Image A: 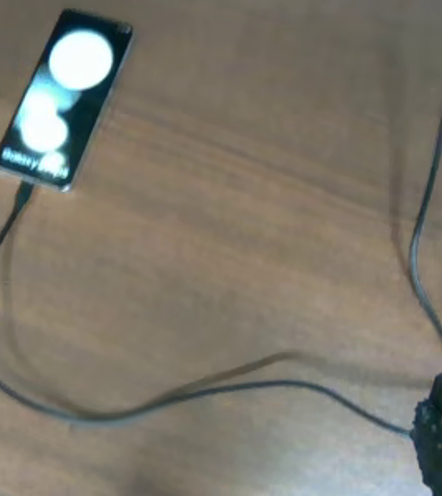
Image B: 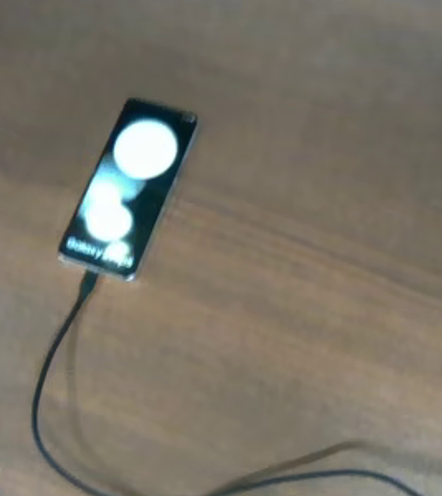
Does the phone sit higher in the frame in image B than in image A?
No

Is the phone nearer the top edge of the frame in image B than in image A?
No

